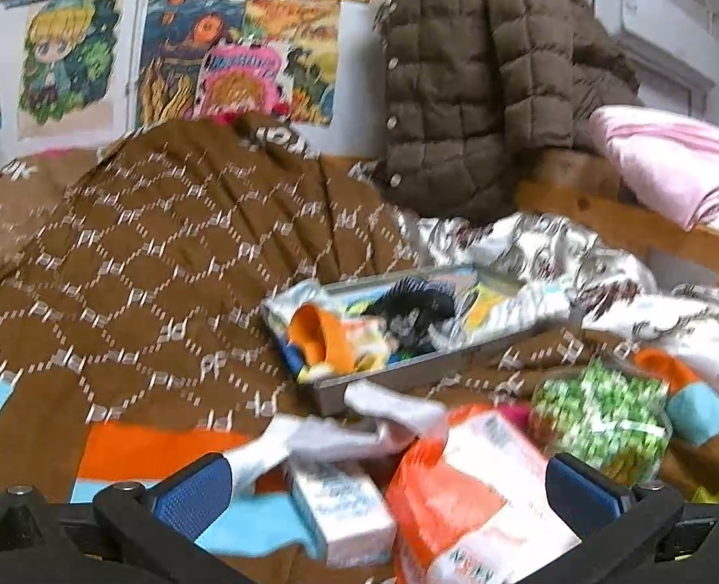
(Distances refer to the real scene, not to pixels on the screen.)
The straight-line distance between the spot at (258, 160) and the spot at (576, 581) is 87.0 centimetres.
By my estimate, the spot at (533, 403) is 43.9 centimetres from the camera.
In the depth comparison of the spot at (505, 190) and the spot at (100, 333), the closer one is the spot at (100, 333).
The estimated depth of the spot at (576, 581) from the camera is 5.7 centimetres.
